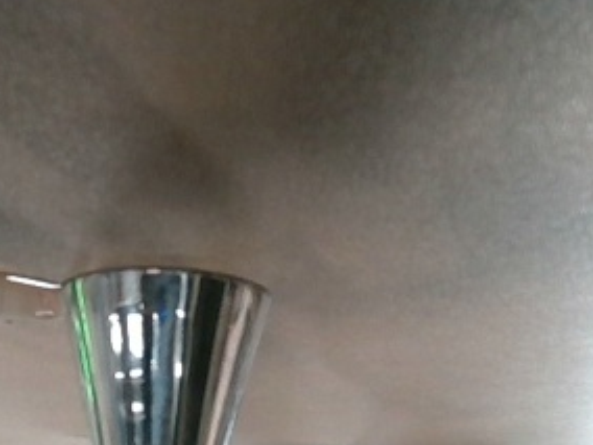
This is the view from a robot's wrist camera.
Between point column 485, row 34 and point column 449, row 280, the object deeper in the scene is point column 449, row 280.
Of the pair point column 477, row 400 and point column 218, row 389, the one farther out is point column 477, row 400.
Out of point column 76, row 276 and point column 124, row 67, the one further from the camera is point column 76, row 276.
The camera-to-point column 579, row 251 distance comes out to thirteen centimetres.
